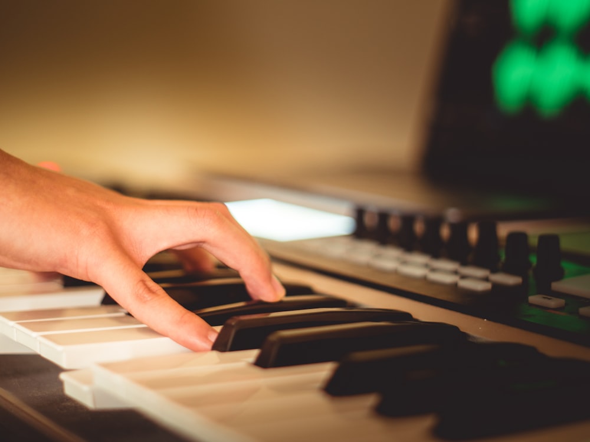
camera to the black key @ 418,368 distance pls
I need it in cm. about 34.3 cm
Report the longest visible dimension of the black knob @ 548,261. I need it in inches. about 0.9 in
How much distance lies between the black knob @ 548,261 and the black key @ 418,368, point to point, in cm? about 11.4 cm
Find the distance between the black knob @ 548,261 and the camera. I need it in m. about 0.431 m
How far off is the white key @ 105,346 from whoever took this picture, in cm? about 37.3 cm
